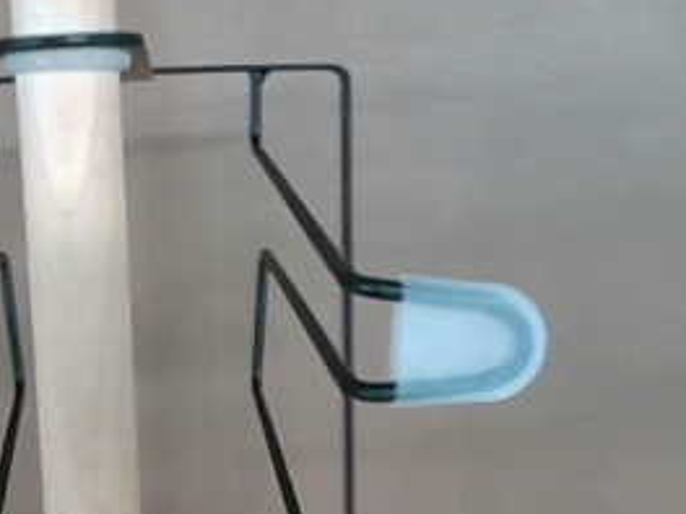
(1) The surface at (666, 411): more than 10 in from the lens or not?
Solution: yep
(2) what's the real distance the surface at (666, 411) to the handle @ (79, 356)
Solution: approx 365 mm
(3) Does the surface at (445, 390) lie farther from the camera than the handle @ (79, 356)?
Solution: yep
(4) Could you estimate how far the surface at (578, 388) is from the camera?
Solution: Looks like 446 mm.
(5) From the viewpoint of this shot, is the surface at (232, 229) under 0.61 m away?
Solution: yep
